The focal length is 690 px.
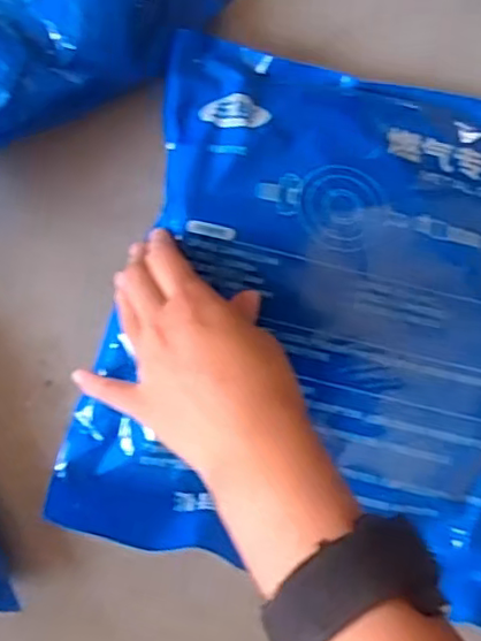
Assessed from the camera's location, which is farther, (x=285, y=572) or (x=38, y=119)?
(x=38, y=119)

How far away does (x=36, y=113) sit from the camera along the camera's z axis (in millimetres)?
374

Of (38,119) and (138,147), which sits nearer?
(38,119)

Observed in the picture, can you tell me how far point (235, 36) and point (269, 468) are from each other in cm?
31.7

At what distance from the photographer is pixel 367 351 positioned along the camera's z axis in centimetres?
39.4

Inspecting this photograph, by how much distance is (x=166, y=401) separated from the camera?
316mm

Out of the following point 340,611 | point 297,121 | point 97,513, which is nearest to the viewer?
point 340,611

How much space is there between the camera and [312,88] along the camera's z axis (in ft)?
1.377

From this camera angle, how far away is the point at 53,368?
0.418 m

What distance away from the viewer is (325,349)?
390 millimetres

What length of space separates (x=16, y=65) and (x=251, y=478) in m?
0.261

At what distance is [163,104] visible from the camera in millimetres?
410

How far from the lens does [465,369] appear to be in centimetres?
39.8

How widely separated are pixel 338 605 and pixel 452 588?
0.672 ft

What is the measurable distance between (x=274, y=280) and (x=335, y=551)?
17.7cm

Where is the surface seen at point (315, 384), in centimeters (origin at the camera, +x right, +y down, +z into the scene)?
(4.1, 3.4, 38.9)

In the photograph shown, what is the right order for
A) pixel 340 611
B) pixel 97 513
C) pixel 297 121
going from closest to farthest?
pixel 340 611
pixel 97 513
pixel 297 121

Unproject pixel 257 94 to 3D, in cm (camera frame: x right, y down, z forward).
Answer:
(1.0, -13.9, 40.9)

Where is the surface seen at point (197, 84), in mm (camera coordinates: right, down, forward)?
(-27, -146, 409)

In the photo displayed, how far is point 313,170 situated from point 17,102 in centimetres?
17.4

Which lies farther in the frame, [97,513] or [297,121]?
[297,121]

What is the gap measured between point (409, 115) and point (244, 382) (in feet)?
0.746

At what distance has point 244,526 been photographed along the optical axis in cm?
26.9
